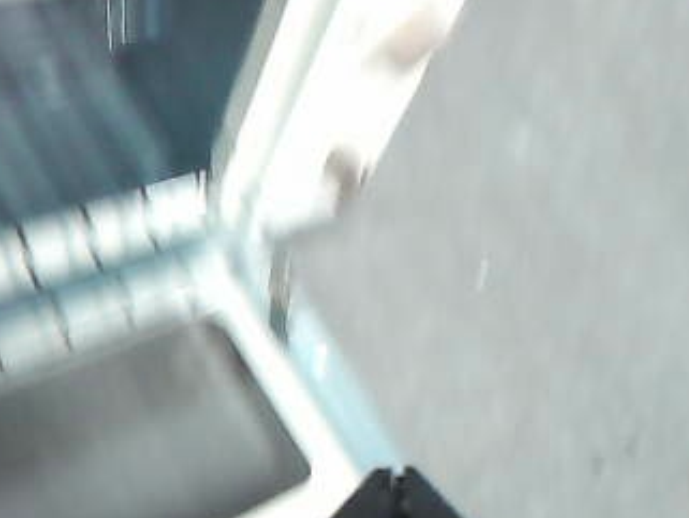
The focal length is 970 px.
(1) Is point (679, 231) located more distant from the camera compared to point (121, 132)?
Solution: yes
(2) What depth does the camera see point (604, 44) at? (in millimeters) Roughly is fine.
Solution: 650mm
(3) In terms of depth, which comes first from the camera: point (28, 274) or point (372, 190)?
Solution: point (28, 274)
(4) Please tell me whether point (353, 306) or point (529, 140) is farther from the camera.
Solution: point (529, 140)
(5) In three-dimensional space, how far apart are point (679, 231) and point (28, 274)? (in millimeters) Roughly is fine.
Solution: 378mm
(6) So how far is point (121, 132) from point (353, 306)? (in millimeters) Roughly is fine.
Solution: 135mm
